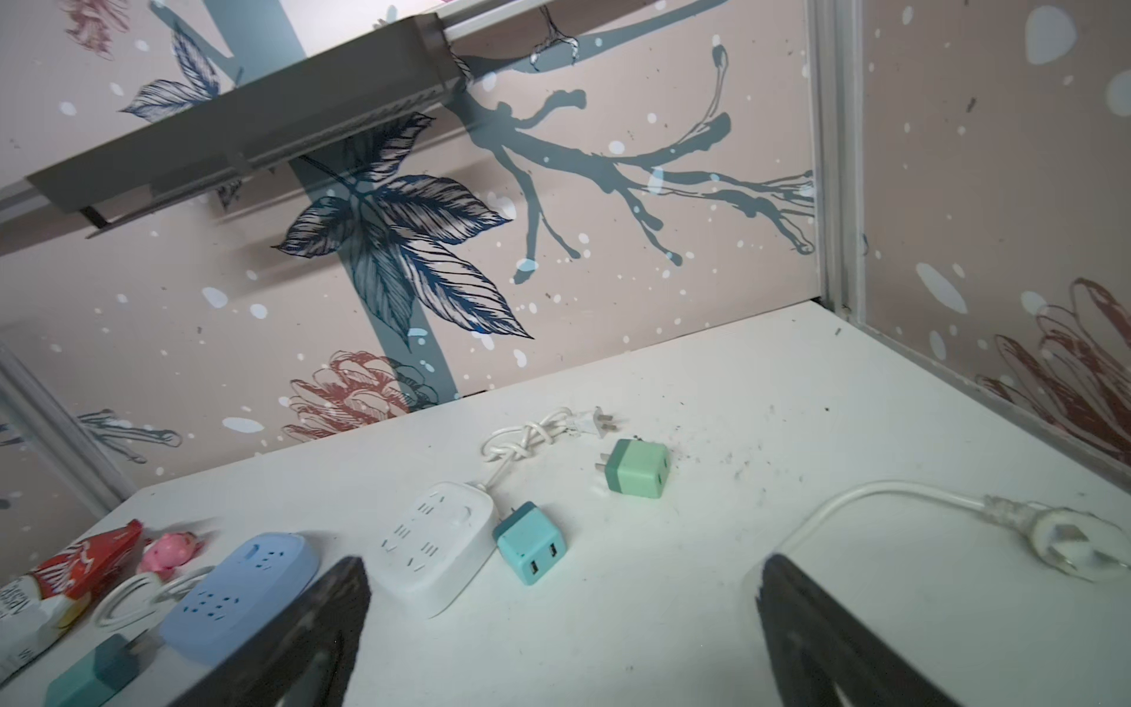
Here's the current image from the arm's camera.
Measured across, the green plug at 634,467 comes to 5.4cm.
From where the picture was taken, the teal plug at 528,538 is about 30.2cm away.
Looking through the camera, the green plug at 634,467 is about 33.3cm away.
